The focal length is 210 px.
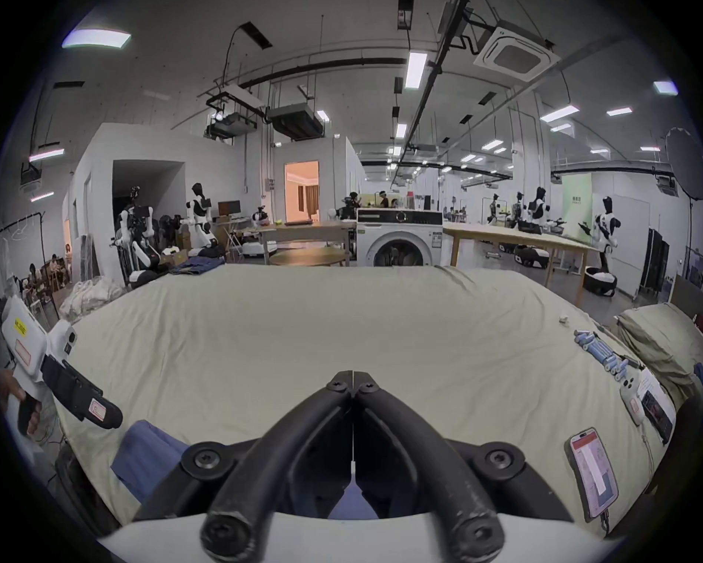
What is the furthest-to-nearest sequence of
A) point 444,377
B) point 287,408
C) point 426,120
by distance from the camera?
point 426,120 > point 444,377 > point 287,408

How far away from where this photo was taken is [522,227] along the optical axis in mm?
1587

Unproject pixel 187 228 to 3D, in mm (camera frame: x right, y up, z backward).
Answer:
(-3792, 1222, -3831)

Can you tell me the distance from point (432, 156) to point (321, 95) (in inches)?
186.17

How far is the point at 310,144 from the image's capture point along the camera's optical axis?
543.7 centimetres

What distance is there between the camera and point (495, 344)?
392 mm

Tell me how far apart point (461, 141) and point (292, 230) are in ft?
28.079

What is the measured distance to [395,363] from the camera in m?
0.369

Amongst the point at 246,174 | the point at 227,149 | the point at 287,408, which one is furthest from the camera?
the point at 246,174

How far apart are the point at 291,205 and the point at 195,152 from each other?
3535 mm

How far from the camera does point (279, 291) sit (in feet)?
2.352

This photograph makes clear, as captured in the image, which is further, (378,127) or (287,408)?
(378,127)

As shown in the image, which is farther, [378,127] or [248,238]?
[378,127]

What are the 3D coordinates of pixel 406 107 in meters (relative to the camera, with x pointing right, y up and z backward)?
(2.097, 6.716, -6.130)

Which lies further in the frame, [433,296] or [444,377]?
[433,296]

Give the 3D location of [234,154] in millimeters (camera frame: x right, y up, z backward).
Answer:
(-3420, 3705, -4838)

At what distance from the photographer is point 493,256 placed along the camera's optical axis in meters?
3.736

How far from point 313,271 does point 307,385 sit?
68.4 cm

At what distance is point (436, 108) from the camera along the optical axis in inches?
231.83

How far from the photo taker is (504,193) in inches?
227.33

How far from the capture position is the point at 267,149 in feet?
17.261

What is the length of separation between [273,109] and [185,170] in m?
2.610

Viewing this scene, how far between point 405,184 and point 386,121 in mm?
2974
